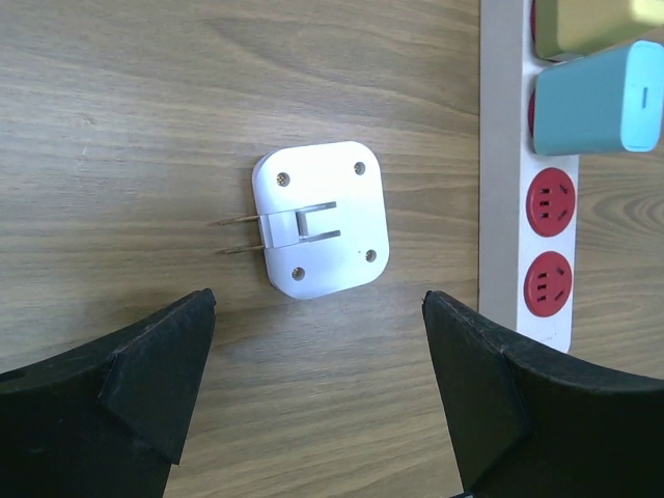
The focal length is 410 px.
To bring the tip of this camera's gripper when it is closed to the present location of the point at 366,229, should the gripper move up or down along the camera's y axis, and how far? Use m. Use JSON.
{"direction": "up", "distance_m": 0.028}

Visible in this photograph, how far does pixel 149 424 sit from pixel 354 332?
0.12 m

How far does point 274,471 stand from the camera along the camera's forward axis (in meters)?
0.20

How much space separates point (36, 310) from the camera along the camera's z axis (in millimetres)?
147

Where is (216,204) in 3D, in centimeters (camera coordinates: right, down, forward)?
(-5.0, -2.1, 17.0)

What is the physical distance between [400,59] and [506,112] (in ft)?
0.20

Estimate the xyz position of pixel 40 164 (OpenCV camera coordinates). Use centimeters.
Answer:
(-10.4, -3.2, 14.2)

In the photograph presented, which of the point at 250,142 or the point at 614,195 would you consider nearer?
the point at 250,142

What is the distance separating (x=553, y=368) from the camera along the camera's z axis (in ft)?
0.25

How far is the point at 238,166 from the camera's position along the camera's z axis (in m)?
0.17

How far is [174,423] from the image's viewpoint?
0.377 feet

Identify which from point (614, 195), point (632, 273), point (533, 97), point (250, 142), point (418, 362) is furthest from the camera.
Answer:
point (632, 273)

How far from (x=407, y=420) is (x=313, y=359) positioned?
0.240 ft

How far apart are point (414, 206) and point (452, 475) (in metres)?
0.17

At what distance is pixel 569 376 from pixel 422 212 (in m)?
0.15

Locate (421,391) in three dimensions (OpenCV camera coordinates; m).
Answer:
(0.049, 0.078, 0.230)

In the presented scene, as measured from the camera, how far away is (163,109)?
0.16 m

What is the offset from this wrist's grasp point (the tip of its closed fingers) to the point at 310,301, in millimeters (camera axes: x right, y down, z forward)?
(-6, 6, 44)

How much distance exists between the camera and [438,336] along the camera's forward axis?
135 mm

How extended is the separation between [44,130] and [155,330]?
0.304 ft

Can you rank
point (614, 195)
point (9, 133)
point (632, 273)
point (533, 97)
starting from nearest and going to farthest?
point (9, 133), point (533, 97), point (614, 195), point (632, 273)

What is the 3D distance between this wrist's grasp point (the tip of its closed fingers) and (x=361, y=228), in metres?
0.05

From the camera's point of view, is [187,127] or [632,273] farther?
[632,273]

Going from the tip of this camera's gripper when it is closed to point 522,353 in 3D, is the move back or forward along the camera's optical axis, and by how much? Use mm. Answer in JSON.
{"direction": "back", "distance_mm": 63}

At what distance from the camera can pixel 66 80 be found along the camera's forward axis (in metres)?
0.14

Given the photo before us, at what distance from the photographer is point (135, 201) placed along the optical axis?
157 millimetres
